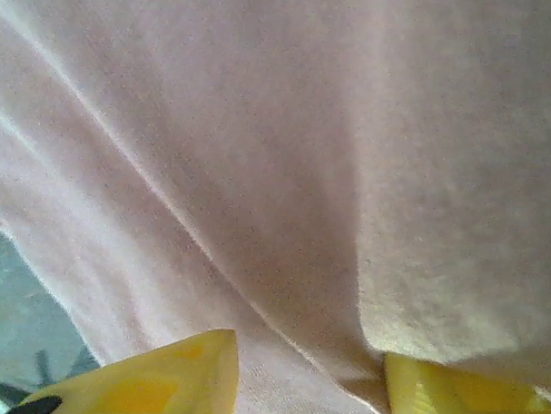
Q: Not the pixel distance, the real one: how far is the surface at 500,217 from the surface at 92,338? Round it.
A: around 17 centimetres
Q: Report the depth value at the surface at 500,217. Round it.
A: around 6 centimetres
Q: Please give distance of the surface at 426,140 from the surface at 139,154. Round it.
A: around 6 centimetres
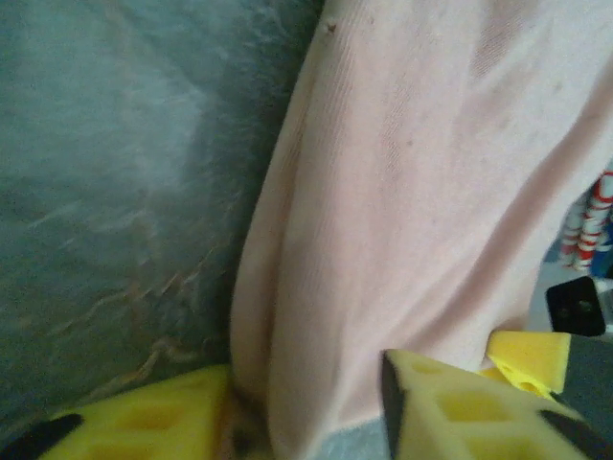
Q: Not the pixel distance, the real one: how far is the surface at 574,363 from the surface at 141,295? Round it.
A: around 22 centimetres
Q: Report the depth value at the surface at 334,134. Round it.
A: around 8 centimetres
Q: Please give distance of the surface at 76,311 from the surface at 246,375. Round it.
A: around 4 centimetres
